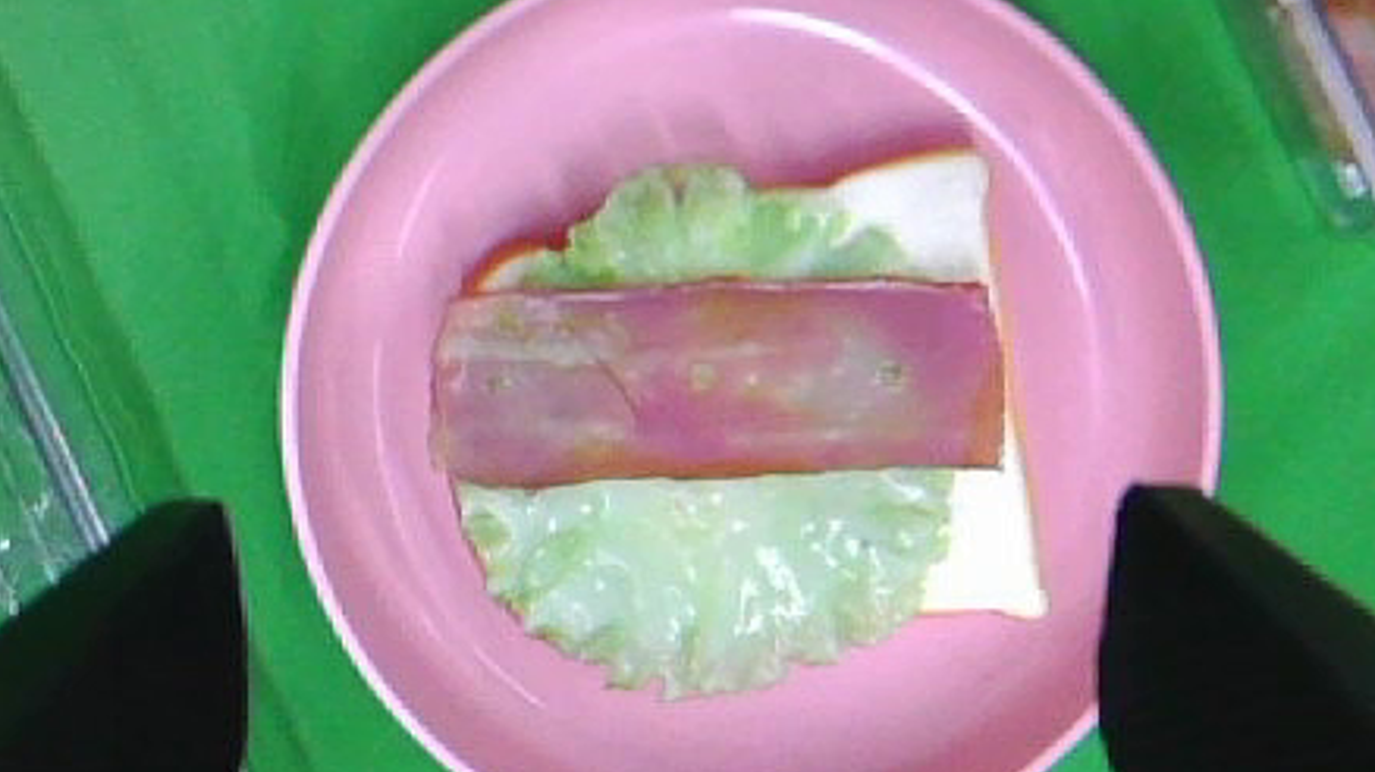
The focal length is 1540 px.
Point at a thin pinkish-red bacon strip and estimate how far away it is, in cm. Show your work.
Location: (726, 375)
Endpoints: (435, 392), (1003, 367)
Size in pixels = √((1003 - 435)² + (392 - 367)²) = 569 px
Real size ≈ 12.6 cm
Distance from the camera = focal length · real size / size in pixels = 1540 · 12.6 / 569 = 34.1 cm
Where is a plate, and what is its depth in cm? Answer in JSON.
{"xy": [770, 51], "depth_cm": 36.4}
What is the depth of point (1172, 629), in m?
0.107
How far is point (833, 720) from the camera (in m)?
0.368
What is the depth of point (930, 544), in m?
0.350
